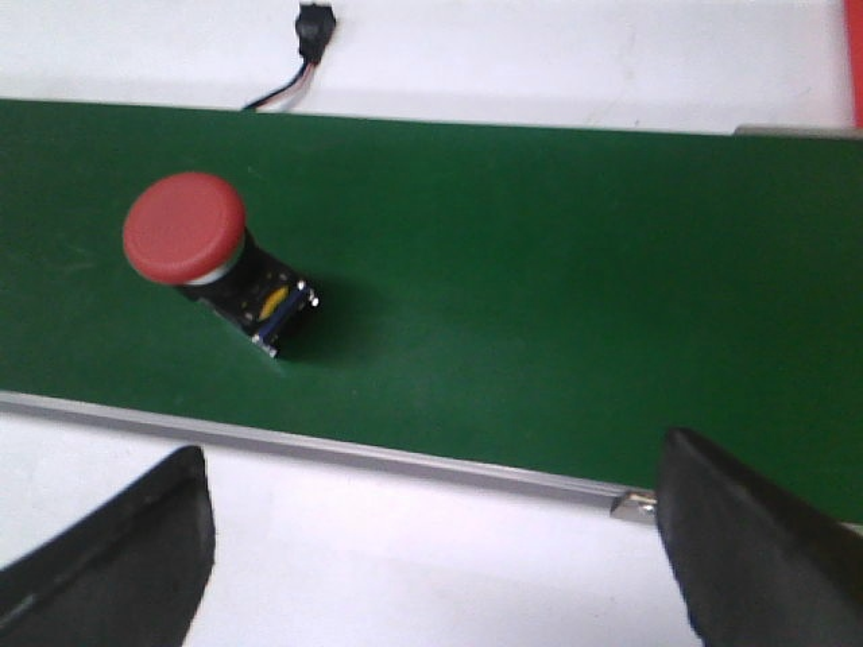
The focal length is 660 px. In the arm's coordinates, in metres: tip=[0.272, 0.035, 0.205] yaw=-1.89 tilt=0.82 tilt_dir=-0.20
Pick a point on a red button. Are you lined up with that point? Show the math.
Red button: at (184, 228)
Going straight down, the gripper lands at: (503, 573)
Gap right in the image ~ -0.080 m
Gap up in the image ~ 0.087 m
Image right, in the arm's axes = (cos(yaw), sin(yaw)) = (cos(-1.89), sin(-1.89)) = (-0.314, -0.949)
Image up, in the arm's axes = (-sin(yaw), cos(yaw)) = (0.949, -0.314)
Move = gap right * image right + gap up * image up = -0.080 * (-0.314, -0.949) + 0.087 * (0.949, -0.314) = (0.108, 0.049) m
New position = tip + move = (0.272, 0.035) + (0.108, 0.049) = (0.380, 0.084) m
Distance to move = sqrt(0.108**2 + 0.049**2) = 0.119 m
Lined up (within 0.02 m)? 0.119 >= 0.02, so no
